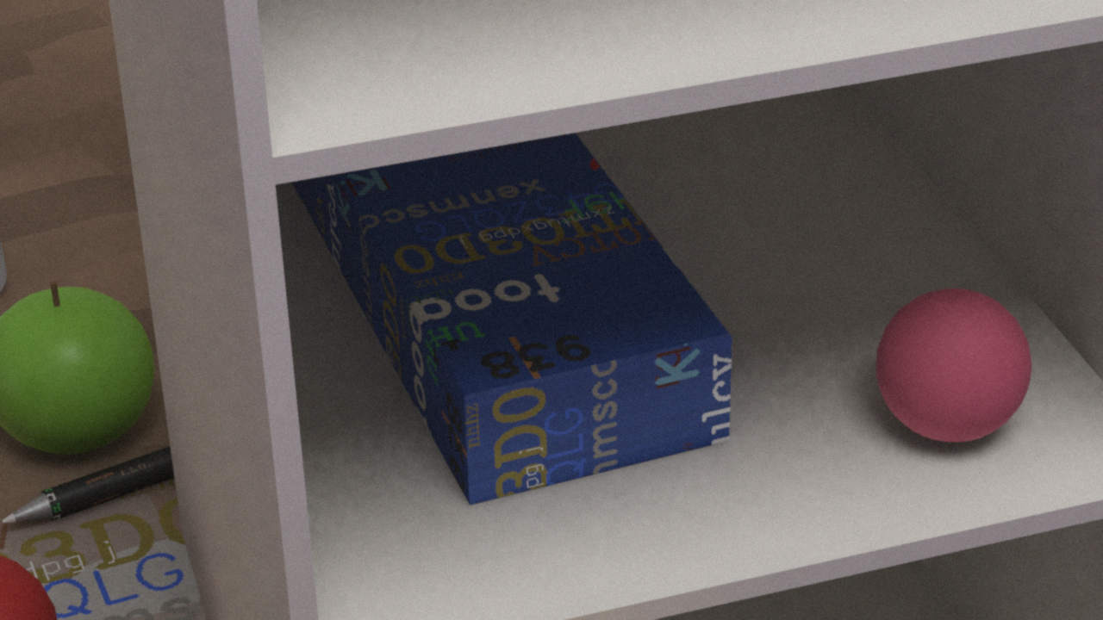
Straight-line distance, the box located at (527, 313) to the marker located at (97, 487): 29.5 cm.
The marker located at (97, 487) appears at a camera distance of 90.8 cm.
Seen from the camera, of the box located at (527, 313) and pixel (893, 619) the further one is pixel (893, 619).
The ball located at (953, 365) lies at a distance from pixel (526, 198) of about 14.3 cm.
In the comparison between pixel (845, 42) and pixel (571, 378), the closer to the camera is pixel (845, 42).
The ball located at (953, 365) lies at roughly 65.2 cm from the camera.
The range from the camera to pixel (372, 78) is 55.0 cm.
